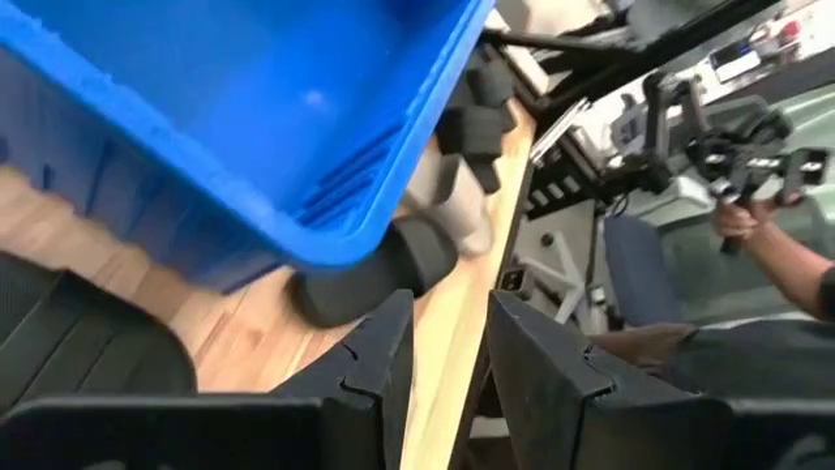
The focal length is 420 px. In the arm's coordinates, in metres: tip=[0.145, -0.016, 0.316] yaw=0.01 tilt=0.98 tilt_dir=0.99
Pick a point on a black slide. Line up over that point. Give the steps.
Black slide: at (412, 260)
Where the gripper would land: (181, 384)
Offset right in the picture ≈ 0.202 m
Offset up in the picture ≈ 0.142 m
Picture right, in the arm's axes = (cos(yaw), sin(yaw)) = (cos(0.01), sin(0.01)) = (1.000, 0.010)
Picture up, in the arm's axes = (-sin(yaw), cos(yaw)) = (-0.010, 1.000)
Move = offset right · picture right + offset up · picture up = 0.202 · (1.000, 0.010) + 0.142 · (-0.010, 1.000) = (0.201, 0.144) m
Goal = tip + move = (0.145, -0.016) + (0.201, 0.144) = (0.346, 0.128) m
Distance to move = √(0.201² + 0.144²) = 0.247 m
Lined up already (within 0.02 m)? 0.247 ≥ 0.02, so no
